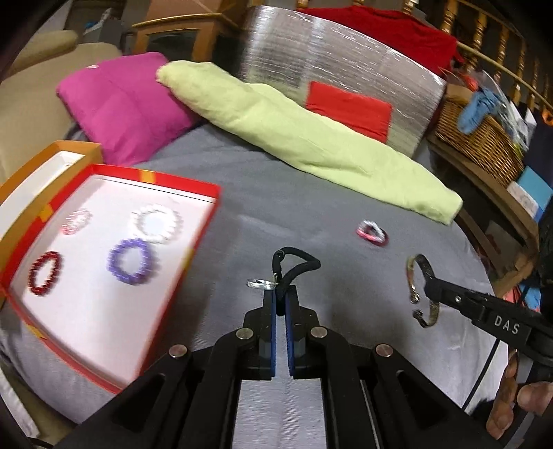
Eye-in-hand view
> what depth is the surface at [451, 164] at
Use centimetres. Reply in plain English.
The distance from the camera to the surface at [451, 164] is 65.9 centimetres.
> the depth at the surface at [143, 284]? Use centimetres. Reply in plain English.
The surface at [143, 284] sits 17.6 centimetres from the camera.
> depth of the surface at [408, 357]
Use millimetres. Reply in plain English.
Measured from the camera, the surface at [408, 357] is 186 millimetres away.
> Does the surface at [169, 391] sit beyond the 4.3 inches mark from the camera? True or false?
false
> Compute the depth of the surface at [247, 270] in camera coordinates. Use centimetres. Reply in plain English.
The camera is separated from the surface at [247, 270] by 22.8 centimetres.
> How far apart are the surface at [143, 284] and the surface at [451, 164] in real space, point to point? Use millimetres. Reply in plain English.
From the surface at [143, 284] to the surface at [451, 164] it is 1094 millimetres.
